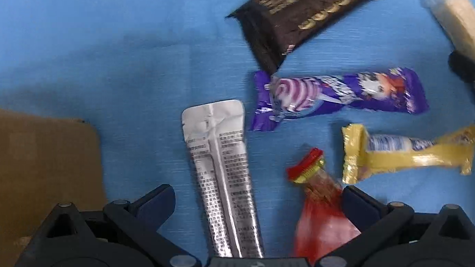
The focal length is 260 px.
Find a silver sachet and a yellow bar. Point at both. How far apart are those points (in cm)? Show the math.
Silver sachet: at (221, 171), depth ≈ 15.8 cm
Yellow bar: at (406, 153), depth ≈ 15.4 cm
Offset across the image ≈ 12.5 cm
Depth offset = 15.8 - 15.4 = 0.4 cm
Straight-line distance = sqrt(offset across the image^2 + depth offset^2) = sqrt(12.5^2 + 0.4^2) = 12.5 cm
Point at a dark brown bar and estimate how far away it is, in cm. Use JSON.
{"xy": [307, 5], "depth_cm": 16.2}
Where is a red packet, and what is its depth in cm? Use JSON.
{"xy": [321, 219], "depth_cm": 15.5}
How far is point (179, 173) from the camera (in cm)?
16.2
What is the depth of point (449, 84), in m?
0.183
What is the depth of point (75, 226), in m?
0.066
